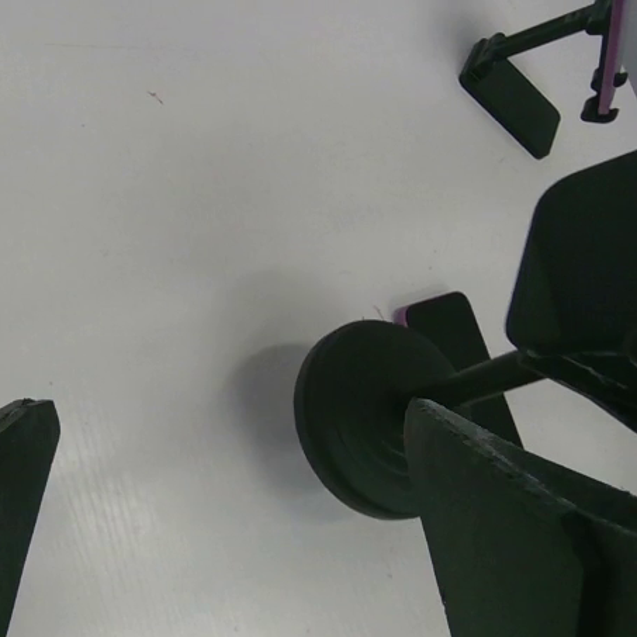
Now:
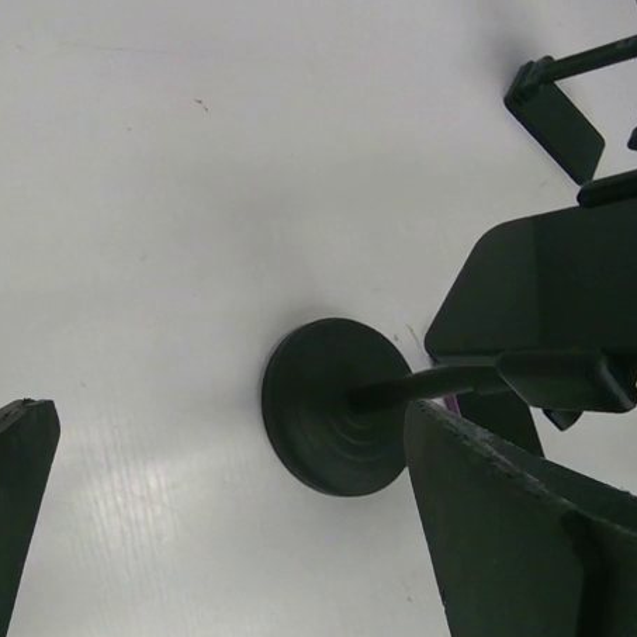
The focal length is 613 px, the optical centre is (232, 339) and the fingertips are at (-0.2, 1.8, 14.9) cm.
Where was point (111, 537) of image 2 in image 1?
[88, 533]
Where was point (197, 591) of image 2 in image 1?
[177, 582]
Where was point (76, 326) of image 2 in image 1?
[45, 329]
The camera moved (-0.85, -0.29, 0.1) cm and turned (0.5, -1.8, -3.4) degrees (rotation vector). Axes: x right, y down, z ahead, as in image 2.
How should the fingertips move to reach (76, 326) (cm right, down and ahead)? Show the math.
In image 1: (45, 329)
Lens distortion: small, but the point shifts too little to triangulate reliably
Estimated depth ~ 33.2 cm
Right of the camera = (x - centre x) * depth / focal length = (76 - 232) * 33.2 / 613 = -8.4 cm
Down from the camera = (y - centre y) * depth / focal length = (326 - 339) * 33.2 / 613 = -0.7 cm
Offset = (right, down, depth) - fingertips = (-8.4, -0.7, 33.2) - (-0.2, 1.8, 14.9) = (-8.2, -2.5, 18.3) cm
Is that point where the fingertips would close? no
